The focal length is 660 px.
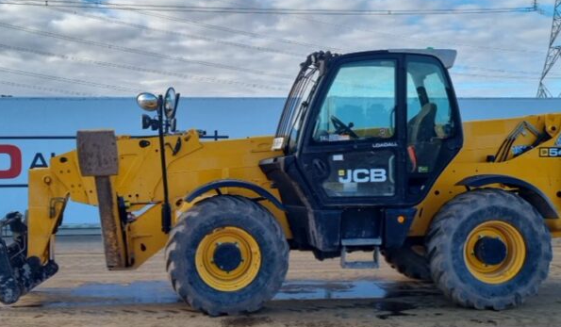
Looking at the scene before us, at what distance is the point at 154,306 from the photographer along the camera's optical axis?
655 centimetres

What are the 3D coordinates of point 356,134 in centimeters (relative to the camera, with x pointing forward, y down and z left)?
(633, -28, -72)

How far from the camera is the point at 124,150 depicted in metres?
6.55

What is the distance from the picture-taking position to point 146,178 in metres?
6.57

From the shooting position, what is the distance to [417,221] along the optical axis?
6.79 meters

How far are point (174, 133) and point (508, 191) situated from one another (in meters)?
3.40

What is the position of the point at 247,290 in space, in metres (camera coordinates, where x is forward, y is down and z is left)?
(6.03, 1.16, 0.30)

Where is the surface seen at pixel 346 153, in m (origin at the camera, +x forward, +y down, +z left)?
(6.29, -0.10, -0.62)

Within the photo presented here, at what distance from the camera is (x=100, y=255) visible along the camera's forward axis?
10.3m

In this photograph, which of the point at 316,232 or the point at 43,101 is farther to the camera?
the point at 43,101

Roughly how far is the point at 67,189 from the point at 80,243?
5616 millimetres

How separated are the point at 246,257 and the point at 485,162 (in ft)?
8.99

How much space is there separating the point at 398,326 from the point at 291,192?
1.59 m

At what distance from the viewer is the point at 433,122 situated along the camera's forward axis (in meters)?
6.50

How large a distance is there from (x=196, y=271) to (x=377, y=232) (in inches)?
71.1

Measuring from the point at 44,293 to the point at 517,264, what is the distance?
494 cm

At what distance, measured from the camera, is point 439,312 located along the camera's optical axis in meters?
6.34

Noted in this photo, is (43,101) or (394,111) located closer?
(394,111)

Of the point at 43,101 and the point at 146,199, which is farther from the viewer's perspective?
the point at 43,101

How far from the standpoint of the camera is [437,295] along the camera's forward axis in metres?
7.09

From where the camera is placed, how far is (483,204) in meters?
6.36
